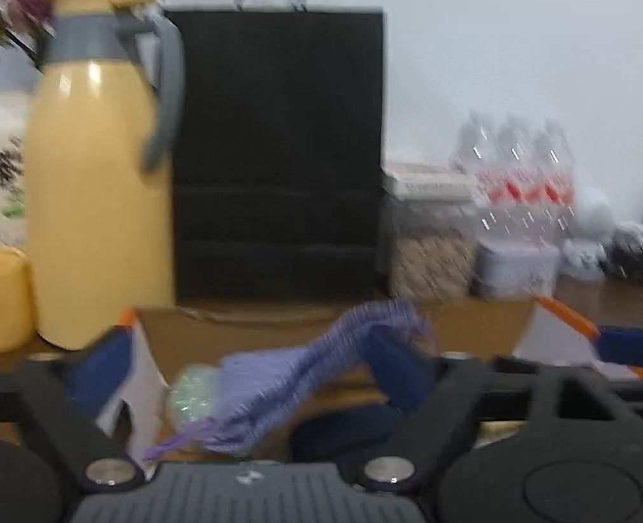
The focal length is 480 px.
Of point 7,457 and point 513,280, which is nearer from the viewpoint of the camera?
point 7,457

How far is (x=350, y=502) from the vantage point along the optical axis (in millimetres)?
58

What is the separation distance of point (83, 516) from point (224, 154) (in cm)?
47.8

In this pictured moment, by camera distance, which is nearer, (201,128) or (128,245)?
(128,245)

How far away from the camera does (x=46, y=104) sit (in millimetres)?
327

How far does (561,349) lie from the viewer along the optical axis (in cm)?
33.6

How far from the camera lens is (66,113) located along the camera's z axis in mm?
326

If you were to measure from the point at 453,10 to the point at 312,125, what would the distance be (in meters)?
0.29

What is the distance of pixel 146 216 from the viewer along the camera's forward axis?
0.38m

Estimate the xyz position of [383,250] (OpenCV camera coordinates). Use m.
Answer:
(0.075, -0.012, 0.565)

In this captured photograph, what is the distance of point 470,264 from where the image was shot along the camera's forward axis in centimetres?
54.4

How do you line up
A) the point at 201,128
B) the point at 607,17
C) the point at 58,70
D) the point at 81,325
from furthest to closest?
the point at 607,17 → the point at 201,128 → the point at 81,325 → the point at 58,70

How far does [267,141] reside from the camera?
497 millimetres

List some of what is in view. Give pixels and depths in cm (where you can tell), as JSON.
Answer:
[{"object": "purple knitted cloth", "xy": [306, 379]}, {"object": "open cardboard box", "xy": [318, 319], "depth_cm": 34.1}]

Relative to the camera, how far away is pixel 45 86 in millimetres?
329

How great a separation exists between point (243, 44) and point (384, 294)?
0.33 metres

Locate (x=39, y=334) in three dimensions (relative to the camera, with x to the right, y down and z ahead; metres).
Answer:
(-0.262, 0.075, 0.389)

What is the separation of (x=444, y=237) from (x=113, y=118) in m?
0.37
